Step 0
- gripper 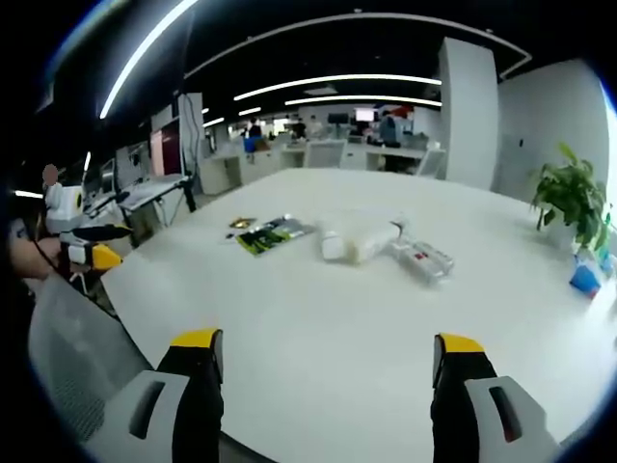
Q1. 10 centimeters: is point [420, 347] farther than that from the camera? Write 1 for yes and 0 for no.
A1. 1

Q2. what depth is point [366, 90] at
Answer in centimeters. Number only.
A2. 462.2

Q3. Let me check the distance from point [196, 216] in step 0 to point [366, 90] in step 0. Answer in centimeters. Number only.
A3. 614.5

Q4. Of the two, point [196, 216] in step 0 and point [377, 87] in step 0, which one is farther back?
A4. point [377, 87] in step 0

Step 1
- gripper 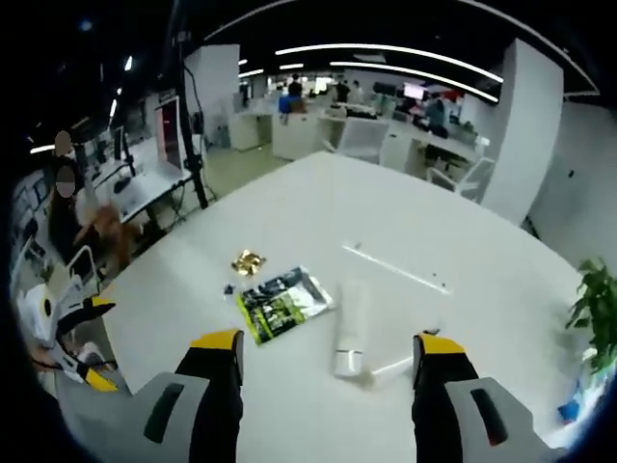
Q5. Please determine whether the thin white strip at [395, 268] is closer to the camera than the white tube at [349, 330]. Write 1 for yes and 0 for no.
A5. 0

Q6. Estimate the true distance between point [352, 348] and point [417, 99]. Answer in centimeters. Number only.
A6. 510.8

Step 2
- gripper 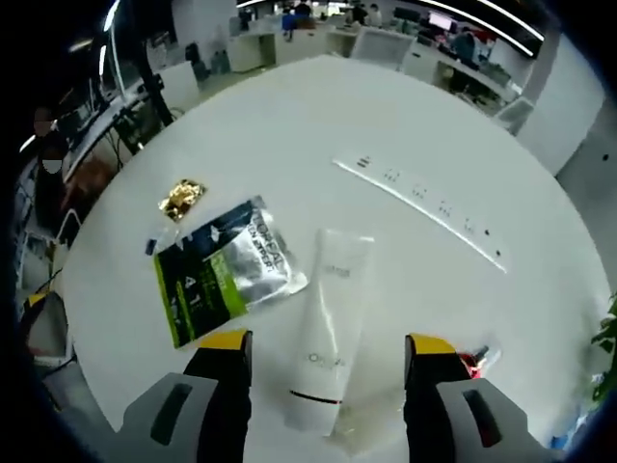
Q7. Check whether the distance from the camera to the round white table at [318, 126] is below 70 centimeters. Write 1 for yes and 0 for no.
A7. 1

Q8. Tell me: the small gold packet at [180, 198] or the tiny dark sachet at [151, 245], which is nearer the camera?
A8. tiny dark sachet

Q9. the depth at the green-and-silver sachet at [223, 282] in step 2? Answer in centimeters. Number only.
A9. 18.4

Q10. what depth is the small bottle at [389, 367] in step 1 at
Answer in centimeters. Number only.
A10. 27.4

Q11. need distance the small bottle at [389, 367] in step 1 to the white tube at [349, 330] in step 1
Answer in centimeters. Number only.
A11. 9.7

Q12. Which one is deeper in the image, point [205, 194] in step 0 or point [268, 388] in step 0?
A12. point [205, 194] in step 0

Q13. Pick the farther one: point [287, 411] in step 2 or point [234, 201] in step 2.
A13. point [234, 201] in step 2

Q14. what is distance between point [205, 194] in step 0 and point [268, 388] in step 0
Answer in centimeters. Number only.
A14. 423.6

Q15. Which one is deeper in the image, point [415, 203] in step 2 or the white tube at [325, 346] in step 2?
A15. point [415, 203] in step 2

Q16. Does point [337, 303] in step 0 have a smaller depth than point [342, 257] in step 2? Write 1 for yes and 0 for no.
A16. 0

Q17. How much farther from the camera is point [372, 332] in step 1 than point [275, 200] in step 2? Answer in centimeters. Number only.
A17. 9.3

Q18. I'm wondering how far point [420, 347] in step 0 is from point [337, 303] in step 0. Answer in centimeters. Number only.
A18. 13.0

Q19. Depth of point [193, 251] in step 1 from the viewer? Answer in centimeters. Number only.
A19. 44.7

